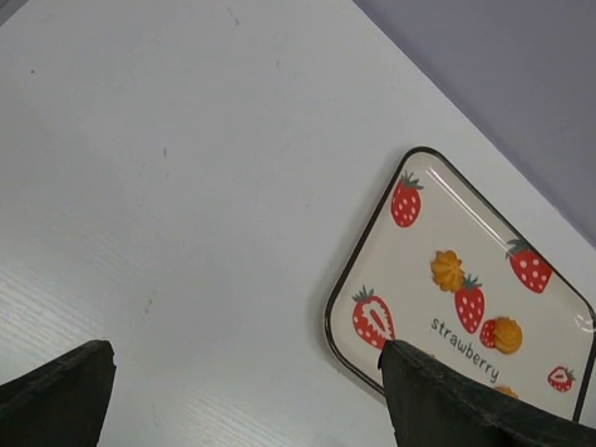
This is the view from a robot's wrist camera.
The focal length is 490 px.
Q: Moving forward 48 centimetres along where it's aimed, does the hand stay short of the strawberry tray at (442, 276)?
A: no
Q: Identify whether the strawberry tray is left or right of the gripper in the image.
A: right
